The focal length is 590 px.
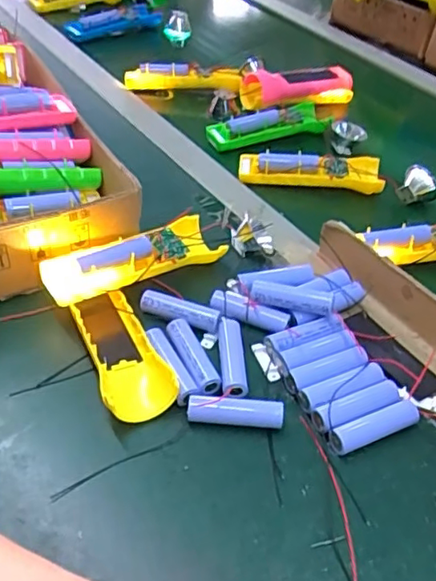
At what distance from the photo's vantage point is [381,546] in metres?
0.35

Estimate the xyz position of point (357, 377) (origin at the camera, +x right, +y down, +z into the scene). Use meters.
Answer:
(0.101, 0.063, 0.424)

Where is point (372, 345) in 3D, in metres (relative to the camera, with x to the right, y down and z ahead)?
(0.119, 0.043, 0.452)

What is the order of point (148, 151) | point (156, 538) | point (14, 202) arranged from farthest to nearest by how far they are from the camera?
point (148, 151) → point (14, 202) → point (156, 538)

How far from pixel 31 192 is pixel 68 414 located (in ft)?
0.71

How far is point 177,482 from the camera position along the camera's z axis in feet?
1.23

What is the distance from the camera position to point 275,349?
17.38 inches

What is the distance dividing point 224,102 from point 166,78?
3.53 inches

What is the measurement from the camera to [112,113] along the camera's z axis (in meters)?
0.75

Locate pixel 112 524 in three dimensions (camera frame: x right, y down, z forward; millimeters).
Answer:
(-63, 141, 349)

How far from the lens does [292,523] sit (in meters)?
0.36

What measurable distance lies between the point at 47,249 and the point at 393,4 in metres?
0.77

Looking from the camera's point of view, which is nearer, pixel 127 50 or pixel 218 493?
pixel 218 493

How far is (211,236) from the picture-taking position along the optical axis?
1.661ft

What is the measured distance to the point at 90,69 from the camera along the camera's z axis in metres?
0.82

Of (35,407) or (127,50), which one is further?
(127,50)

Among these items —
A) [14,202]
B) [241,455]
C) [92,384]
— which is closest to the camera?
[241,455]

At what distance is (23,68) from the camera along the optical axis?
0.69 metres

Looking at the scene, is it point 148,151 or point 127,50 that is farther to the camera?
point 127,50

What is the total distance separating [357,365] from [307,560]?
14.9 cm

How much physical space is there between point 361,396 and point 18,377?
0.815 ft

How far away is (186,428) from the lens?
0.40 meters

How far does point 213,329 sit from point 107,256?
102mm
